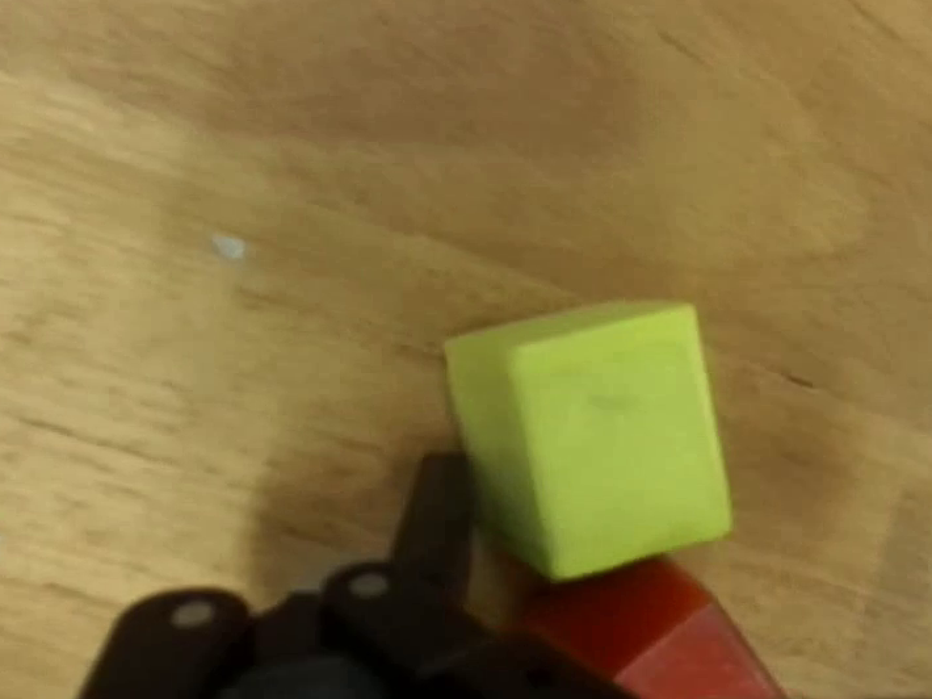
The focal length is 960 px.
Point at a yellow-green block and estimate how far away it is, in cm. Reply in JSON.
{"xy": [582, 400], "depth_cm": 13.2}
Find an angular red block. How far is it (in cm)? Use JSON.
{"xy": [634, 619], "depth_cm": 14.4}
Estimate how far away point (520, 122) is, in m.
0.15
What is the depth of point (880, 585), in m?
0.18
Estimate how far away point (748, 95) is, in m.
0.16
